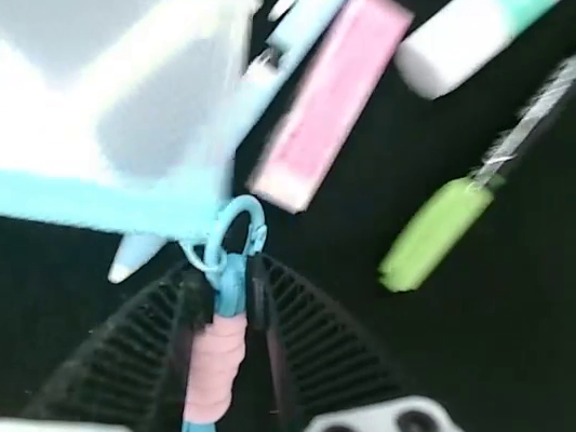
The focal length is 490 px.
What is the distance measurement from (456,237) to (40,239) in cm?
13.2

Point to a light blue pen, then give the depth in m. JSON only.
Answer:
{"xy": [324, 1], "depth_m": 0.141}

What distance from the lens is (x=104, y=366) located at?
93 millimetres

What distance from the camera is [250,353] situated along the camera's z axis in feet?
0.552

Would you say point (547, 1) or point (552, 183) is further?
point (552, 183)

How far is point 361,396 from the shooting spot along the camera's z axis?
89 millimetres

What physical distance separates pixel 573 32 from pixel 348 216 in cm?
10.0

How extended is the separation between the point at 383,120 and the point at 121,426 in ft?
0.395

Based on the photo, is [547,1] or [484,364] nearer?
[547,1]

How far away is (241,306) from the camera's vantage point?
13.4cm

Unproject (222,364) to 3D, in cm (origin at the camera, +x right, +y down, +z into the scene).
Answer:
(-1.9, 4.2, 13.8)

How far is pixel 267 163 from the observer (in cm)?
14.4

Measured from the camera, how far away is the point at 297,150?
5.65 inches

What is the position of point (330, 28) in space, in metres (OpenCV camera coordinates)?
(0.013, -0.056, 0.146)

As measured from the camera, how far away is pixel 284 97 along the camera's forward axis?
153mm

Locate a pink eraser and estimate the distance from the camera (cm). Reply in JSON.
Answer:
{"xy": [330, 98], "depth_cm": 14.2}

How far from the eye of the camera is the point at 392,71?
0.526 feet

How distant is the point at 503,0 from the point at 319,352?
0.359ft
